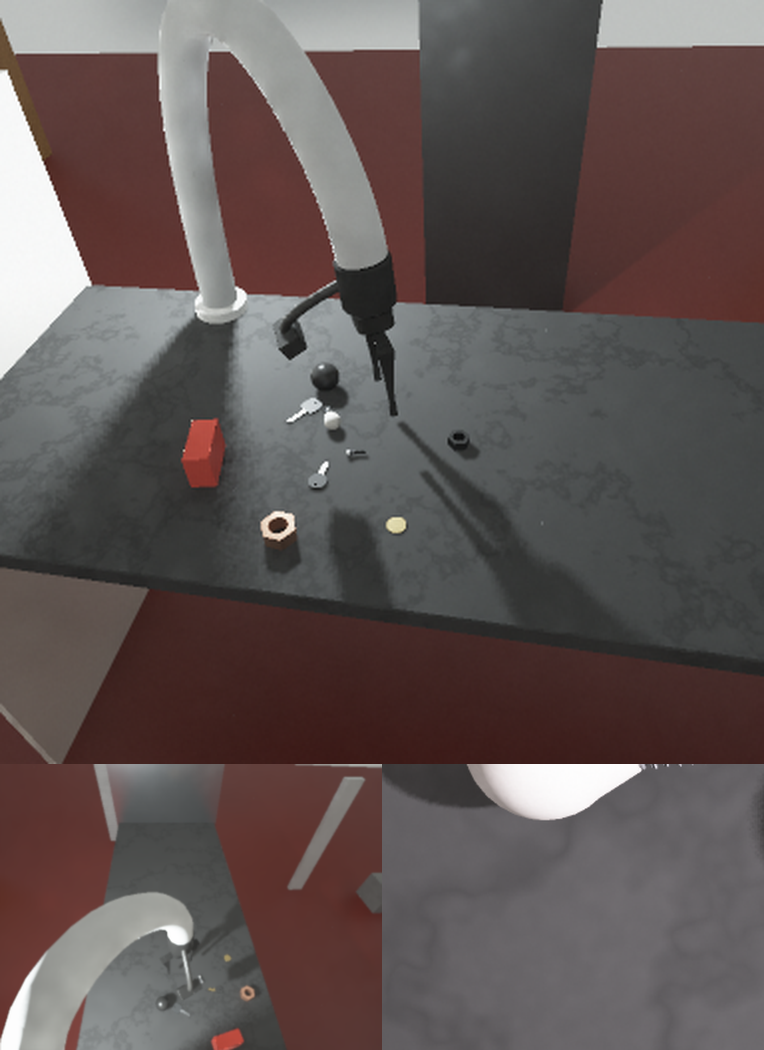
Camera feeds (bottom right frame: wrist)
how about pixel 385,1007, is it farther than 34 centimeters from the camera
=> No
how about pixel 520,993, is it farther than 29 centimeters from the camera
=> No
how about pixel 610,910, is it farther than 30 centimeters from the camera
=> No
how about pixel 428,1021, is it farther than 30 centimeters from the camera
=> No
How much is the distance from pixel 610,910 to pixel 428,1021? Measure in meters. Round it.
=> 0.04 meters
